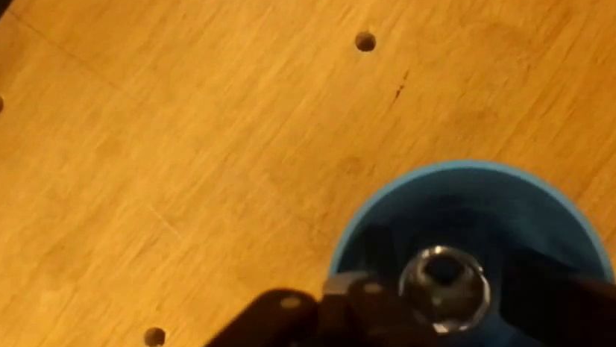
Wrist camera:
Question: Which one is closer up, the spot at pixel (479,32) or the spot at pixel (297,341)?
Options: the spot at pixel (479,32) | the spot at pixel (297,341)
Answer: the spot at pixel (297,341)

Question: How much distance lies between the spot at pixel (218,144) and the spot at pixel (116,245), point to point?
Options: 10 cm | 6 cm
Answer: 6 cm

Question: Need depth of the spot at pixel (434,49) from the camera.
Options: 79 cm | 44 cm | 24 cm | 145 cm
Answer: 24 cm

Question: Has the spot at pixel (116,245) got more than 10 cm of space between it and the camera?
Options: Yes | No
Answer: Yes

